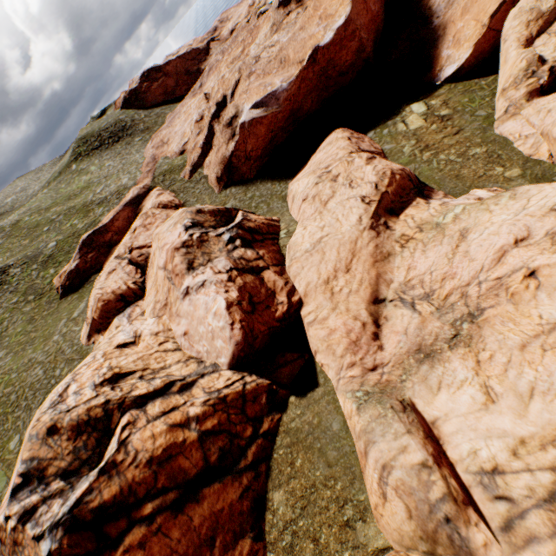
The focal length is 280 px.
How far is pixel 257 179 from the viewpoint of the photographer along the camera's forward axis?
32281mm

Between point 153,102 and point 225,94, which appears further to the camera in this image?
point 153,102

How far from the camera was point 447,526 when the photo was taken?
386 inches

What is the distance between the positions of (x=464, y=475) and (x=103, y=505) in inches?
588

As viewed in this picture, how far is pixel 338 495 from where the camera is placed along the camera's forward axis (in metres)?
13.0

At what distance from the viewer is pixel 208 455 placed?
13891mm

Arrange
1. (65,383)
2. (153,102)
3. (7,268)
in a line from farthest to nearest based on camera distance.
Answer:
(153,102) → (7,268) → (65,383)

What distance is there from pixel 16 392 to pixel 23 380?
3.35ft

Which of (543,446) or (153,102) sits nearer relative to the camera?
(543,446)

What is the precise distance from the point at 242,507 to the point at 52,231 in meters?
46.5

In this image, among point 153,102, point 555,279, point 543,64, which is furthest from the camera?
point 153,102

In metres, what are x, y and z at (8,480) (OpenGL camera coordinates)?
(-18.97, -14.26, -19.55)

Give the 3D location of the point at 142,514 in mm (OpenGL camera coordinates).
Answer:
(-5892, -10259, -12047)

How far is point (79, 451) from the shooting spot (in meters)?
13.7

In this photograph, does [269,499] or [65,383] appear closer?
[269,499]

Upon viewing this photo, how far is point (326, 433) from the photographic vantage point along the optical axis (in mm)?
14680

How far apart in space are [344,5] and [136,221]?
32.8 metres

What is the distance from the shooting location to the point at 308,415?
15547 mm

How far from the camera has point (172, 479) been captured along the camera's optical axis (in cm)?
1290

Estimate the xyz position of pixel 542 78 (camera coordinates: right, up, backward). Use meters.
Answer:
(19.79, 14.92, -20.80)

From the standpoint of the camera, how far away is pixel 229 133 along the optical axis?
32.0 metres

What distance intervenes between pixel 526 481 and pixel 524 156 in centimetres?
2160

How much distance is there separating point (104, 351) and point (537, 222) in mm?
24936
